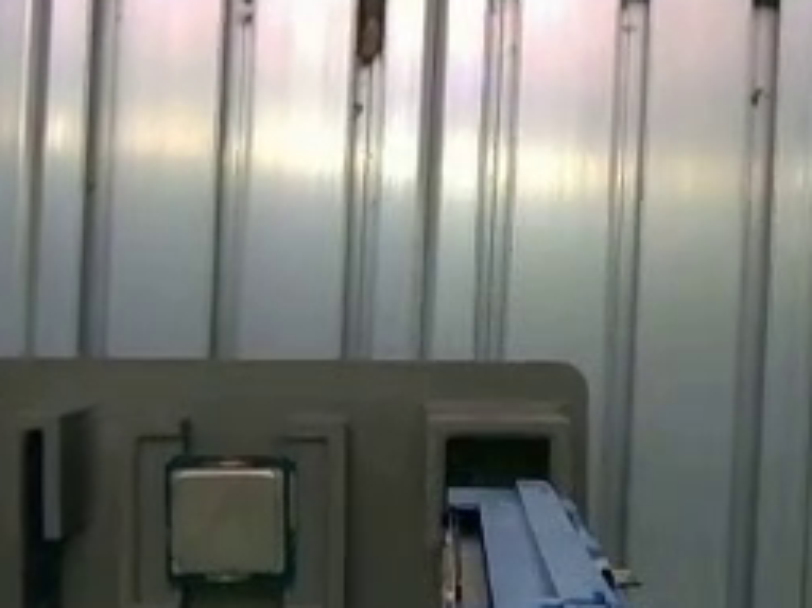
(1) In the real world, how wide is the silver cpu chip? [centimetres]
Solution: 3.4 cm
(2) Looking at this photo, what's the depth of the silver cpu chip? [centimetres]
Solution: 36.0 cm
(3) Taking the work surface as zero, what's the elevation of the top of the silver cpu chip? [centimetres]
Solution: 2.2 cm
